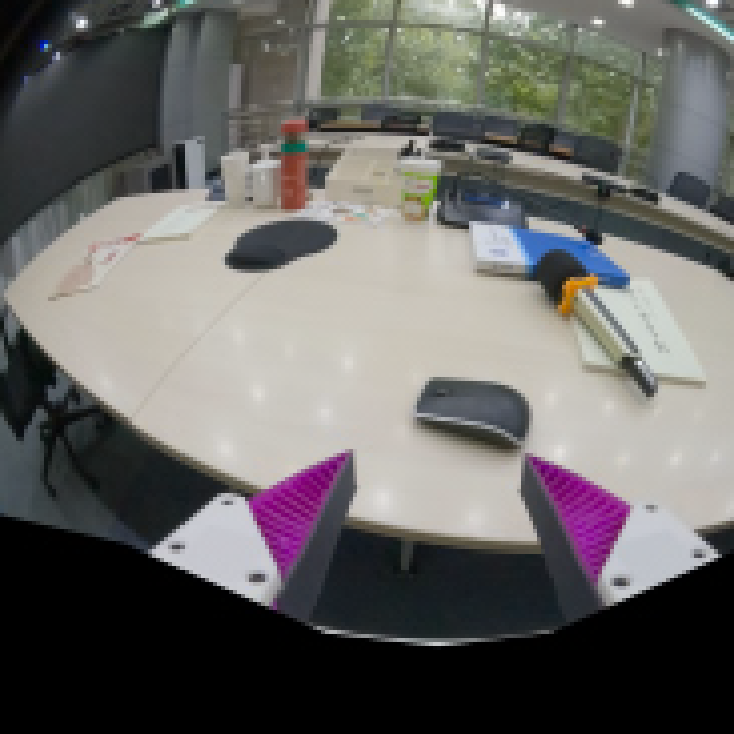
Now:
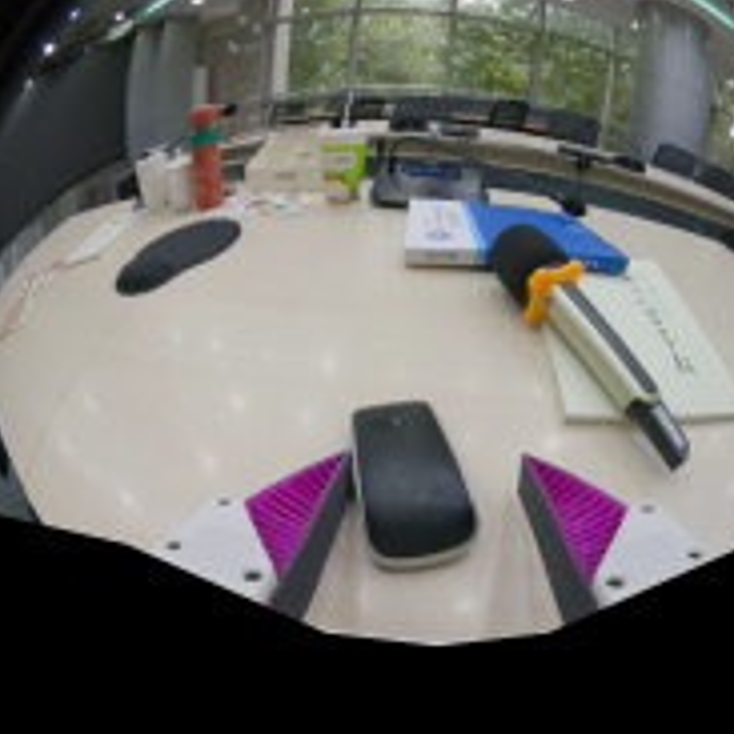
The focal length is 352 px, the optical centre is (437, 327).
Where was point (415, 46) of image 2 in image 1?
[444, 58]
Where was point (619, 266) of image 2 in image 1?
[622, 282]
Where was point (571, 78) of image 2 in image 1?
[596, 100]
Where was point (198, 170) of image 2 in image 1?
[286, 175]
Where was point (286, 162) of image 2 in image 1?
[363, 178]
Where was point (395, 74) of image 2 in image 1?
[422, 85]
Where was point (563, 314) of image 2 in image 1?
[584, 309]
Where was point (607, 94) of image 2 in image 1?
[631, 117]
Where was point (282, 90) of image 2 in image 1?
[315, 95]
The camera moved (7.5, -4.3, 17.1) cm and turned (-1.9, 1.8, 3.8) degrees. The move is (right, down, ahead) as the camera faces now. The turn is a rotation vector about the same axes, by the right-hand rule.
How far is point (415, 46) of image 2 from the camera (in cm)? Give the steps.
Same point in image 1: (444, 58)
Lens distortion: too large to triangulate
Depth by eye ≈ 382.3 cm
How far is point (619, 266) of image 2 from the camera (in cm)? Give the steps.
Same point in image 1: (622, 282)
Lens distortion: too large to triangulate
Depth by eye ≈ 41.0 cm
